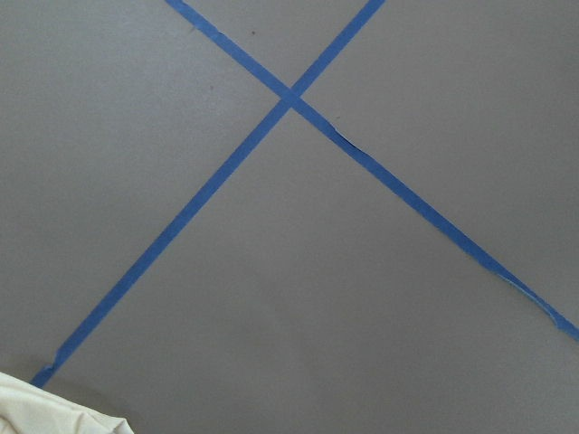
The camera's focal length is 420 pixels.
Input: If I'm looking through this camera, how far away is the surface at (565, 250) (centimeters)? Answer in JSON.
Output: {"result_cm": 30.5}
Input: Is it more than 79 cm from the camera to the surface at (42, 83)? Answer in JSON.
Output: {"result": false}
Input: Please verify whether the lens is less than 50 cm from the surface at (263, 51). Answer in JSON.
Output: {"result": true}
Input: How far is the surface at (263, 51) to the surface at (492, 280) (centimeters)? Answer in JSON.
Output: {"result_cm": 24.5}
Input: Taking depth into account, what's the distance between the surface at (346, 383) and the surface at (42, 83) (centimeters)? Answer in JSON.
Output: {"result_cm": 32.7}
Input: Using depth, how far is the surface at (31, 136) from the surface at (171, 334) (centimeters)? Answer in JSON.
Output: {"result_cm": 18.9}
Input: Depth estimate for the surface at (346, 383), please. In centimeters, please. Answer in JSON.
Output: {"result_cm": 29.8}
